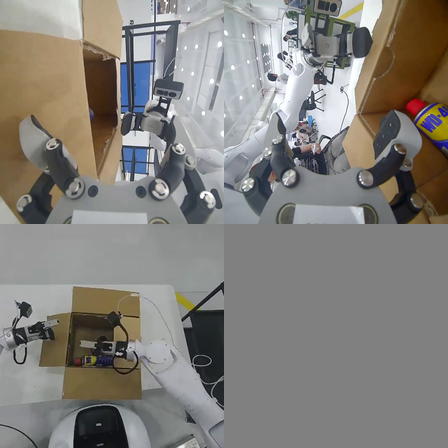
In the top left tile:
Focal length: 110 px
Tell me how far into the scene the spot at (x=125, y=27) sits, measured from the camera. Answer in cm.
approx. 75.6 cm
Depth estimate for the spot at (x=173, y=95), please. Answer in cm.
approx. 26.5 cm
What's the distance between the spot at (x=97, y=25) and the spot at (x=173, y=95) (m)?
approx. 0.218 m
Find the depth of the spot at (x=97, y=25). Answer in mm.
approx. 167 mm
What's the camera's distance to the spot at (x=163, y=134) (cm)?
approx. 26.8 cm
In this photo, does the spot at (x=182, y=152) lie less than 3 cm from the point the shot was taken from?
no
